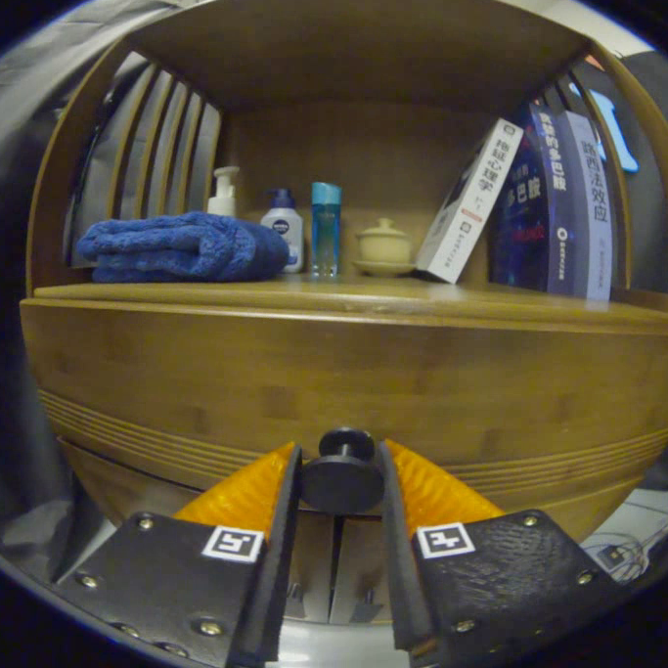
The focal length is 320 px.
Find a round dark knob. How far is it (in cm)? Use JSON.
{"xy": [343, 471], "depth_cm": 11.6}
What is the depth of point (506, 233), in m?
0.378
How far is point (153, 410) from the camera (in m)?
0.164
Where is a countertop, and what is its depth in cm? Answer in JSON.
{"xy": [392, 302], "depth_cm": 14.5}
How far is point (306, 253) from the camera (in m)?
0.462
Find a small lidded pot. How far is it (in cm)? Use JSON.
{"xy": [383, 245], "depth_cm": 37.8}
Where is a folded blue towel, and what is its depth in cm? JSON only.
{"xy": [182, 247], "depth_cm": 20.8}
